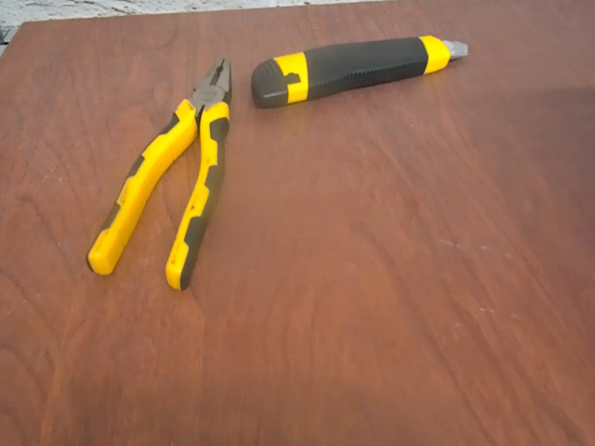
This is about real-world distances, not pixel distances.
What distance separates the spot at [154, 370] from the spot at [134, 291]? Answer: 4.0 cm
Distance of the spot at [559, 153] from the lens? Answer: 26.0 cm
Could you tell me how far apart the spot at [555, 291] and the spot at [471, 123] really are? Answer: 11.6 cm
Compute the depth difference, the spot at [471, 123] minus the spot at [159, 143]. Answer: 6.3 cm
Does the gap between the lens and the spot at [555, 291] exceed 12 cm? Reply YES or NO. Answer: YES
